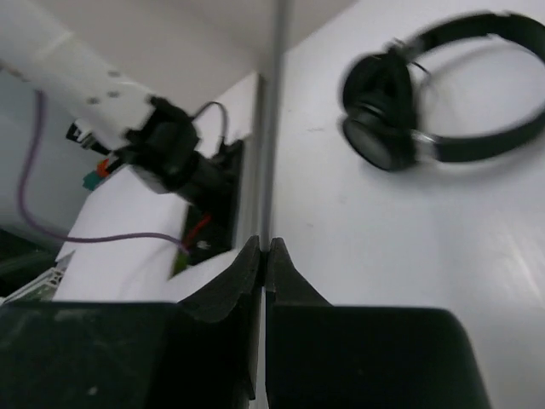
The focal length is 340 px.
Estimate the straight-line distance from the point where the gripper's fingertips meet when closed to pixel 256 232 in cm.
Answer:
23.8

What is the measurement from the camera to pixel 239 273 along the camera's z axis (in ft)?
0.33

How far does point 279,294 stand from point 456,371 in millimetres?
56

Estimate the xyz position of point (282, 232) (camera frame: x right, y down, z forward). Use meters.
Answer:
(0.002, 0.031, 0.352)

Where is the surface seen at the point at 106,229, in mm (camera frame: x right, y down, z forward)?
(-359, 57, 686)

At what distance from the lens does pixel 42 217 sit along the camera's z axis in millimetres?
2235

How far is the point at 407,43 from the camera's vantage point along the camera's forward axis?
0.31 meters

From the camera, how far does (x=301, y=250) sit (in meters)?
0.32

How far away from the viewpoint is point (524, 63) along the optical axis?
0.28 meters

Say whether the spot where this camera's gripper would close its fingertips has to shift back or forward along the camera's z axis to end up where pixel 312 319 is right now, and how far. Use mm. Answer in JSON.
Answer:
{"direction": "back", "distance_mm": 117}

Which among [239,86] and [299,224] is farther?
[239,86]

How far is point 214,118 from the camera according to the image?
63.9cm

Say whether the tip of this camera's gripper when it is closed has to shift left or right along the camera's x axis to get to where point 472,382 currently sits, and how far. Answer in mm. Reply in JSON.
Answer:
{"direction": "right", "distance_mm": 23}

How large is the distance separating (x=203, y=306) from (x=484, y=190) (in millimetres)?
238

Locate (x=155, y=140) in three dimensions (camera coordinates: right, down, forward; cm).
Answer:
(-12.9, -6.4, 34.6)

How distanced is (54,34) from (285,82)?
334 mm

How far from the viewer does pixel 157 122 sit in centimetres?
35.1

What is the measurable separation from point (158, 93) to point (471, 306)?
2.142ft

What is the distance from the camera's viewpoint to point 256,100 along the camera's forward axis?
568 millimetres

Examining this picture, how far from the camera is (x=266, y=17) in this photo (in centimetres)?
56.3

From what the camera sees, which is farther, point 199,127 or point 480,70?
point 199,127

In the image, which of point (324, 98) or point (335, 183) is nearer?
point (335, 183)

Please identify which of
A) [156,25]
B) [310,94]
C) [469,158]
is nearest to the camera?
[469,158]

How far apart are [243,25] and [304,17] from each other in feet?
0.35

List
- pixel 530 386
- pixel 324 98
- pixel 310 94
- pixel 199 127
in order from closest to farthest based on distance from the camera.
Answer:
pixel 530 386 → pixel 324 98 → pixel 310 94 → pixel 199 127

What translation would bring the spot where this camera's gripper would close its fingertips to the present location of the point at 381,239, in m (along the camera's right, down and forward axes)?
(0.088, 0.011, 0.124)

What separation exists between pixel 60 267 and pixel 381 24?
0.80 m
